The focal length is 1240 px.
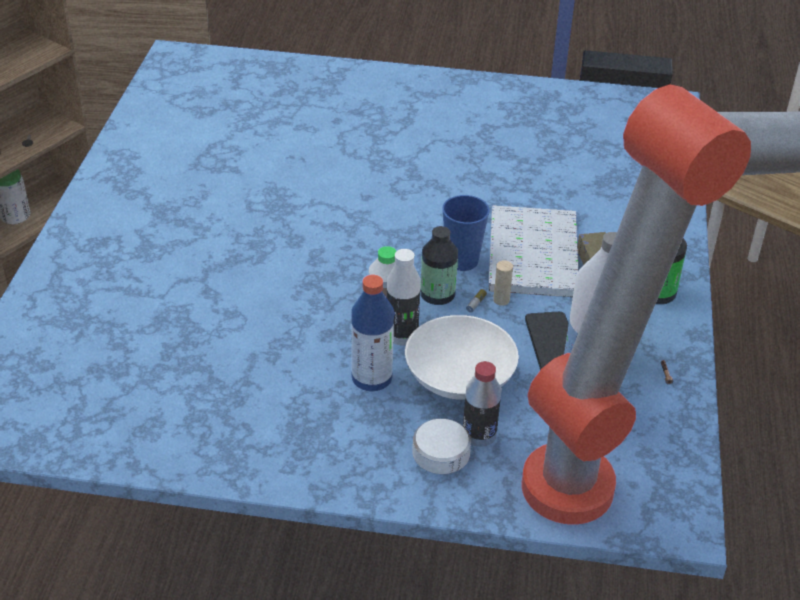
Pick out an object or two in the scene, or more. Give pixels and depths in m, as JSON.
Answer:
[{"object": "phone", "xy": [547, 335], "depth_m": 2.025}, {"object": "bottle", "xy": [439, 268], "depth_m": 2.035}]

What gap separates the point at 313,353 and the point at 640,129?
2.444 feet

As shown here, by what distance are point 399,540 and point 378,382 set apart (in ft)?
3.03

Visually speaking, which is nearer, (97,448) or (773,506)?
(97,448)

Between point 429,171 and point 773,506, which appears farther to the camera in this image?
point 773,506

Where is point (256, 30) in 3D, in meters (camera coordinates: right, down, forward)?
(-0.512, -0.962, 4.440)

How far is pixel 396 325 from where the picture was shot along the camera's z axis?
78.19 inches

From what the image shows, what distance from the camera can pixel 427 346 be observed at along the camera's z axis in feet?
6.51

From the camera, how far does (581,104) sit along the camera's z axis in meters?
2.57

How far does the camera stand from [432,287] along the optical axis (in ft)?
6.78

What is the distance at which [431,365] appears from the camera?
1.97m

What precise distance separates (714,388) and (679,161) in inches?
25.58

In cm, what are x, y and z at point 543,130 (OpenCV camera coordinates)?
(28.8, -34.0, 249.3)

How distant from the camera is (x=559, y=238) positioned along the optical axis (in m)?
2.20

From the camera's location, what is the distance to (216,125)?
2.48 meters

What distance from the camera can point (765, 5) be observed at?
4662mm

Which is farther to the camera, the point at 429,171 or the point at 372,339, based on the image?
the point at 429,171

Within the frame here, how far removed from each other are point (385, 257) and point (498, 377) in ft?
0.86
